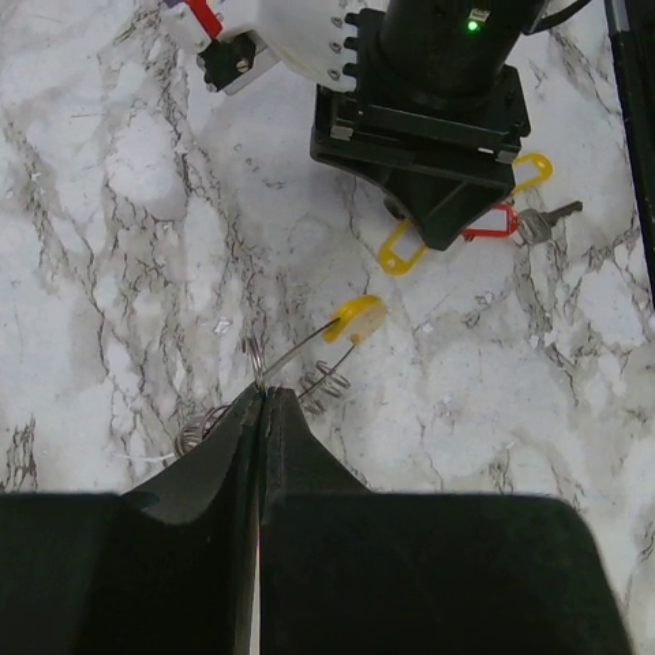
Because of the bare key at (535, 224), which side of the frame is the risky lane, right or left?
right
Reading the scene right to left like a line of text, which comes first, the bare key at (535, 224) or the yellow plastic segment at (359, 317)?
the bare key
